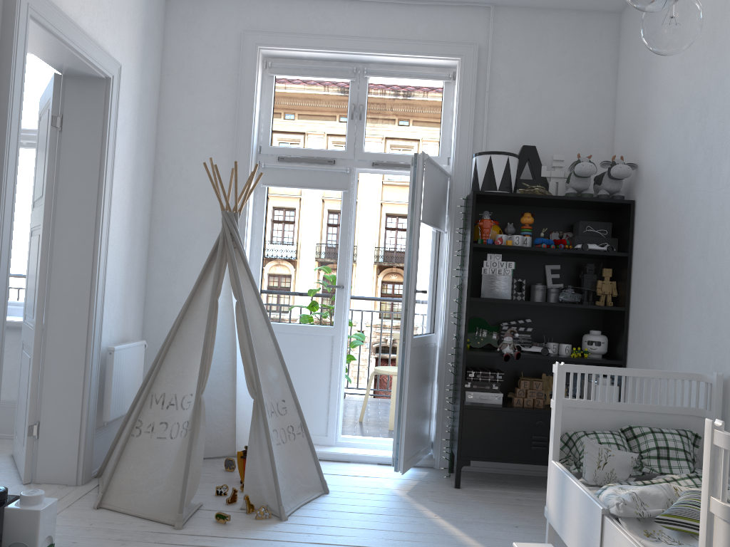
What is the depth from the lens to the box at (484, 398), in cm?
372.8
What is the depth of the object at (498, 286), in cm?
366.5
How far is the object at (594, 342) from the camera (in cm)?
369.5
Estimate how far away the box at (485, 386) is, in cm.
373.0
